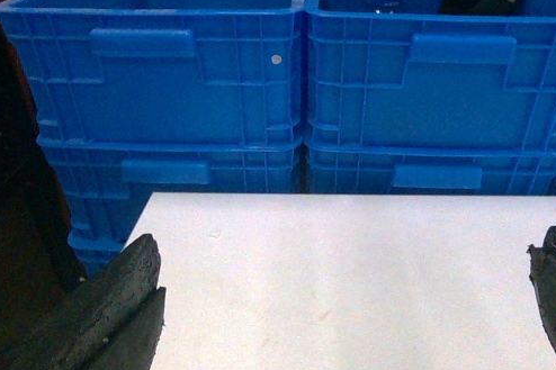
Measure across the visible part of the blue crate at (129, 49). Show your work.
Actual span ≈ 30.0 cm
Endpoints: (17, 48), (304, 51)
Apparent span = sqrt((304 - 17)^2 + (51 - 48)^2) = 287 px
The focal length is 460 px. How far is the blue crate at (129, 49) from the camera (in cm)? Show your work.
Depth = focal length * actual span / apparent span = 460 * 30.0 / 287 = 48.1 cm
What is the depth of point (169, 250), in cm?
46.1
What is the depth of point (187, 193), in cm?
54.1
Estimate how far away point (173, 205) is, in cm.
52.1
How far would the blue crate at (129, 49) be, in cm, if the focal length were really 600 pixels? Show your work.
Depth = focal length * actual span / apparent span = 600 * 30.0 / 287 = 62.7 cm
